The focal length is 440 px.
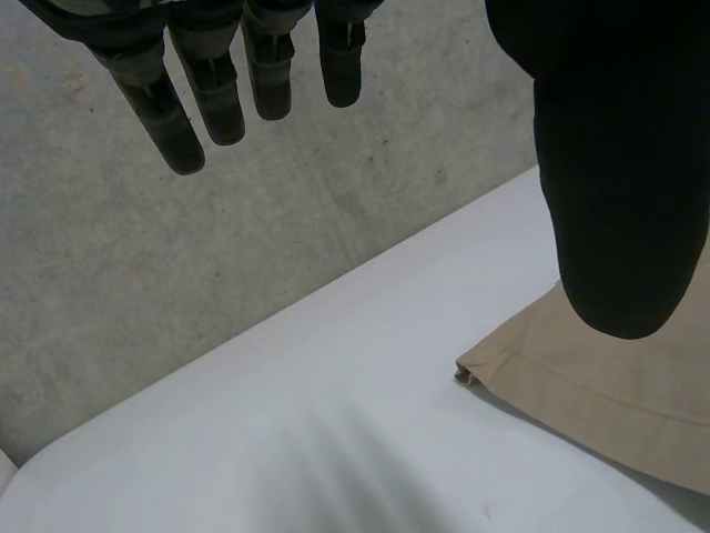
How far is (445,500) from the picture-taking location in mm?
274

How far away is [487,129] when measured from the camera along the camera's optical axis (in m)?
0.811

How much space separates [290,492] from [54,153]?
530 millimetres

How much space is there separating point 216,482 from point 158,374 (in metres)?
0.333

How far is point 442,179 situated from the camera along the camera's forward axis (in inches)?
31.10

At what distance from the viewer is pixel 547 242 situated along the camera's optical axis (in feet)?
1.684

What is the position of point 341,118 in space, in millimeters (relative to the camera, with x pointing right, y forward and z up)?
(-24, 706, 246)

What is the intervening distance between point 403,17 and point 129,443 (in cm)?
74.2

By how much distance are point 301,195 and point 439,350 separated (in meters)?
0.381

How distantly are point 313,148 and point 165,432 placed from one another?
45.5cm

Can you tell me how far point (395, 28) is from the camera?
718 mm

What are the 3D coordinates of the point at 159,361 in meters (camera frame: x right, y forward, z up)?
(-0.295, 0.650, -0.137)

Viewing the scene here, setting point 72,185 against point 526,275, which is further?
point 72,185

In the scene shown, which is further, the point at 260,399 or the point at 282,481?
the point at 260,399

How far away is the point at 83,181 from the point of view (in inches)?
23.02

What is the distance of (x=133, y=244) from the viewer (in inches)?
24.32

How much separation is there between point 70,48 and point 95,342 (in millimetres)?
395

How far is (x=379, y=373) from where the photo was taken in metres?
0.429

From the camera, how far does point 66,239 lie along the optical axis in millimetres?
586

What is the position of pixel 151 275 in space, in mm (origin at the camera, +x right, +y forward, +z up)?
(-298, 632, -8)

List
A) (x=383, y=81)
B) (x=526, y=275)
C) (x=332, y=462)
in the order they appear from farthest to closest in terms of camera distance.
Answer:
1. (x=383, y=81)
2. (x=526, y=275)
3. (x=332, y=462)

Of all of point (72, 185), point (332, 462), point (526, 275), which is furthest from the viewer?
point (72, 185)

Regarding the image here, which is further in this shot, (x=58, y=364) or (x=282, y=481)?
(x=58, y=364)
